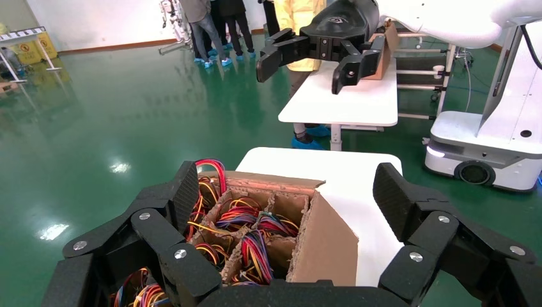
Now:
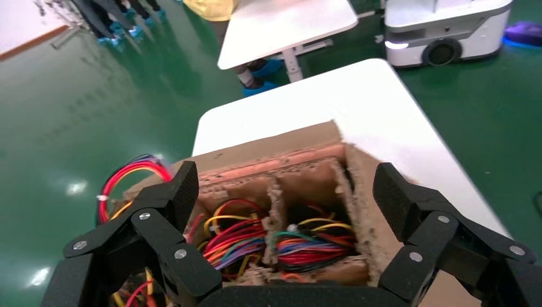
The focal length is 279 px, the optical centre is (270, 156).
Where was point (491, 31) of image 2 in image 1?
[525, 170]
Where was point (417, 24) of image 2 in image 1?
[456, 141]
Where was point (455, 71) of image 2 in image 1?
[484, 194]
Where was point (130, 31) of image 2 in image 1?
[222, 61]
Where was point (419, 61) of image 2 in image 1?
[452, 173]
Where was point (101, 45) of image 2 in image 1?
[195, 63]
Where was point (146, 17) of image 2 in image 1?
[239, 54]
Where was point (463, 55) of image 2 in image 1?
[495, 182]
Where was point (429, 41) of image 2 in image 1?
[465, 159]
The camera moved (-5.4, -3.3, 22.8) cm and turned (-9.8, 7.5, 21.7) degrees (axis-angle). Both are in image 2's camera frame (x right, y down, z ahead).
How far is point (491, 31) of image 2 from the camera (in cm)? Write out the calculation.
Match in image 1: (525, 170)
Lens distortion: small
Corrected for the turn = (525, 170) rotated by (9.8, -7.5, -21.7) degrees = (452, 41)
Disparity in x = 452 - 491 = -39 px
Pixels from centre = 452 - 270 = 182 px
Depth = (focal length * move right - pixels from centre * move ahead) / disparity = (279 * (-5.4) - 182 * 22.8) / (-39) = (-1506.6 - 4149.6) / (-39) = -5656.2 / (-39) = 145.0 cm
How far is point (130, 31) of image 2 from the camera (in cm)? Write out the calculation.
Match in image 1: (222, 61)
Lens distortion: small
Corrected for the turn = (222, 61) rotated by (9.8, -7.5, -21.7) degrees = (134, 35)
Disparity in x = 134 - 130 = 4 px, too small to triangulate
Estimated depth ~ 414.3 cm
